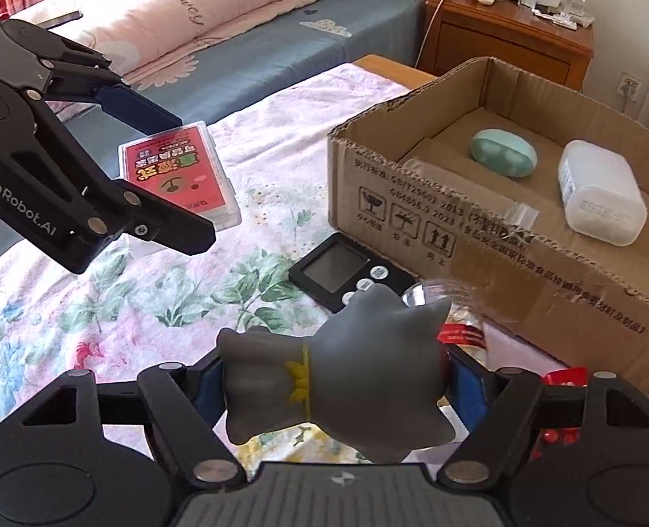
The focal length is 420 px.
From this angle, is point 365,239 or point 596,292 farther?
point 365,239

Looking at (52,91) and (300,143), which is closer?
(52,91)

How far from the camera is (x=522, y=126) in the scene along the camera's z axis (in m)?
0.396

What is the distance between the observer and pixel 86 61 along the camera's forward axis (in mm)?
191

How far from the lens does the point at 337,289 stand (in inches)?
10.45

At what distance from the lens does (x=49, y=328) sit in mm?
249

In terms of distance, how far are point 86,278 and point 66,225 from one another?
0.638 ft

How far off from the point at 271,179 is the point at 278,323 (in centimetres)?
14.1

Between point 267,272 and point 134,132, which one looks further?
point 134,132

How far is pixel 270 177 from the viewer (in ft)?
1.154

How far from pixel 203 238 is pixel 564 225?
259mm

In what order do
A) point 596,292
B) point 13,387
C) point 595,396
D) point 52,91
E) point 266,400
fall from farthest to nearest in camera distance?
1. point 13,387
2. point 596,292
3. point 52,91
4. point 266,400
5. point 595,396

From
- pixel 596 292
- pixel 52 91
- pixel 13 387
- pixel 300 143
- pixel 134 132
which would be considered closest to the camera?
pixel 52 91

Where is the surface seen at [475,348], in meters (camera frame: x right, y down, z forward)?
(0.073, 0.042, 0.197)

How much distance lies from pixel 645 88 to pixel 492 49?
67.4 cm

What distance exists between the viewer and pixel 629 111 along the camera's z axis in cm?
117.1

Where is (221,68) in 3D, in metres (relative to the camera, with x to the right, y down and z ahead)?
(-0.187, -0.346, 0.692)

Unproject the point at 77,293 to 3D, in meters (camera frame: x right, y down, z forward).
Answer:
(-0.178, 0.023, 0.269)

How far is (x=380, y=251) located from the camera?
286mm

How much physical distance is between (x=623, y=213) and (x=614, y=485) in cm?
27.8

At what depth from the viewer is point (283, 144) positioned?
38.2 centimetres

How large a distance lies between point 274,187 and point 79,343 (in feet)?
0.624

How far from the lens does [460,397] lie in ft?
0.365
